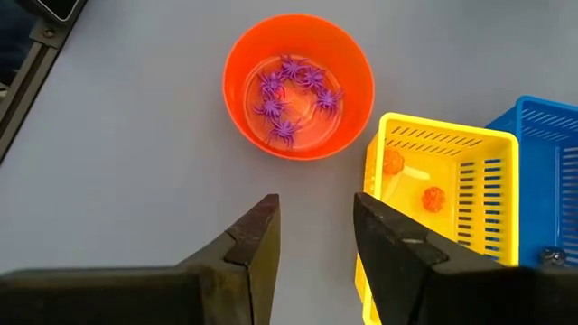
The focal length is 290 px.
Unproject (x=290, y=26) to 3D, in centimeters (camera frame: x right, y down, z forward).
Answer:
(0.3, -11.2, 24.0)

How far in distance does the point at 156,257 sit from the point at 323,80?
0.681 ft

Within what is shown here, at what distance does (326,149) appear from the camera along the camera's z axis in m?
0.242

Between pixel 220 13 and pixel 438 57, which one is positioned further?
pixel 438 57

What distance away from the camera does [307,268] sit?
0.248 m

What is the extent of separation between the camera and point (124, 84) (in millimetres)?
253

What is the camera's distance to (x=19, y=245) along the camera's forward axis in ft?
0.736

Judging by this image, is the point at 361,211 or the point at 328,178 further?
the point at 328,178

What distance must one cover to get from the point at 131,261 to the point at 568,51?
480 mm

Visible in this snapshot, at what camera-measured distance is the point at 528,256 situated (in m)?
0.272

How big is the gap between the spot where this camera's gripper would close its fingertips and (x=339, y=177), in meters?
0.158

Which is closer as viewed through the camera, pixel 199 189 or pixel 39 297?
pixel 39 297

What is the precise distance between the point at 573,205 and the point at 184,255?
358mm

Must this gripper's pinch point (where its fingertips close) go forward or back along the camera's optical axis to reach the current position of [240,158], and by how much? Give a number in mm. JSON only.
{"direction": "forward", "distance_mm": 146}

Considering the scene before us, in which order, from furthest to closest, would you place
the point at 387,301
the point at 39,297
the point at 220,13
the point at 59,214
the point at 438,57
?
the point at 438,57
the point at 220,13
the point at 59,214
the point at 387,301
the point at 39,297

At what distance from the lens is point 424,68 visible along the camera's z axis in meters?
0.290

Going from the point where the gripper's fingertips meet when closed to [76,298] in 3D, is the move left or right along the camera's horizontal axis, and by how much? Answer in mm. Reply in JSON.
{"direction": "left", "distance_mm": 36}

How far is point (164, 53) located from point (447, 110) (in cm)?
27.2

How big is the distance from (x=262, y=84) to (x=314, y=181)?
98 mm

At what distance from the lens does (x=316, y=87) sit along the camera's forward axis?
26.6 cm

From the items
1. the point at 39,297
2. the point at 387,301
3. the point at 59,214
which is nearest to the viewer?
the point at 39,297

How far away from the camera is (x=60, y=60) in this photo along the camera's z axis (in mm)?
250

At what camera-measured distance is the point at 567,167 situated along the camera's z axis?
0.932 feet

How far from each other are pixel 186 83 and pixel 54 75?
4.32 inches

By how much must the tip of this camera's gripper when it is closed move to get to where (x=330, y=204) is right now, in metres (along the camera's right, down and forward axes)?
(0.027, 0.018, 0.149)

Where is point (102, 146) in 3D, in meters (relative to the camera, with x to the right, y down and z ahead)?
(-0.154, -0.014, 0.243)

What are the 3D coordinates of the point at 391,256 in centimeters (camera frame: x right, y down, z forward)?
(2.7, 2.4, 7.5)
